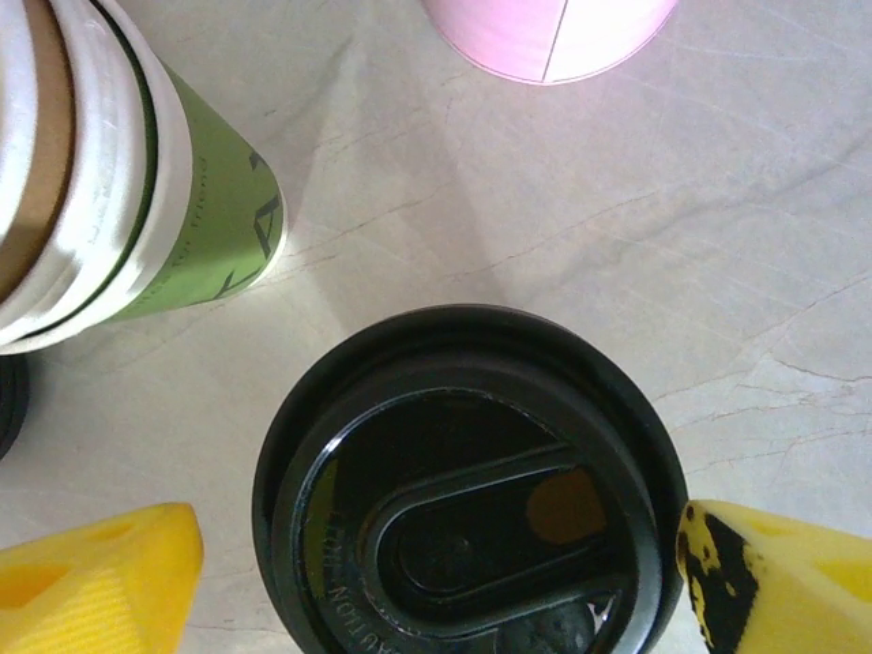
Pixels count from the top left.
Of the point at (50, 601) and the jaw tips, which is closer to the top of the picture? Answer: The jaw tips.
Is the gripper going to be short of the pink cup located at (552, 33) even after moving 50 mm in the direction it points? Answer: Yes.
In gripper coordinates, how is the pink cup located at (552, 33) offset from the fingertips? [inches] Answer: Right by 1.4 in, up by 3.2 in and forward by 4.9 in.
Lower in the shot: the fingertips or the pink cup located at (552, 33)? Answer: The fingertips.
